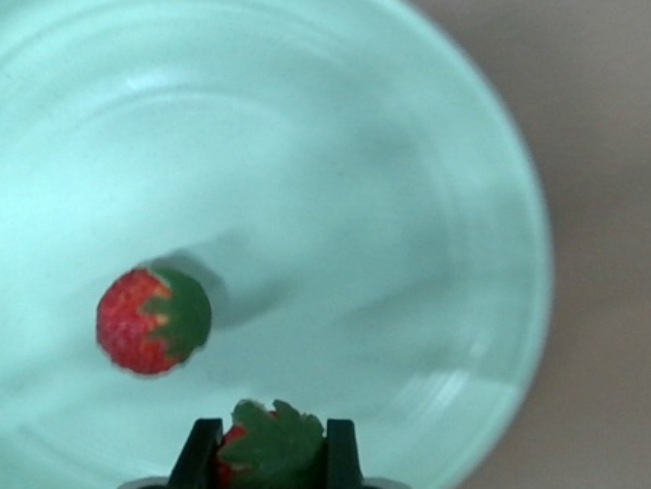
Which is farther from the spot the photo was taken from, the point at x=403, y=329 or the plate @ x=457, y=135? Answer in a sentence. Out of the point at x=403, y=329 and the plate @ x=457, y=135, the one further from the camera is the point at x=403, y=329.
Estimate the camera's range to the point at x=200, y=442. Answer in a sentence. The camera depth at the point at x=200, y=442 is 14.6 cm.
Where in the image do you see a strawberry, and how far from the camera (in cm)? x=267, y=467, 13.4 cm
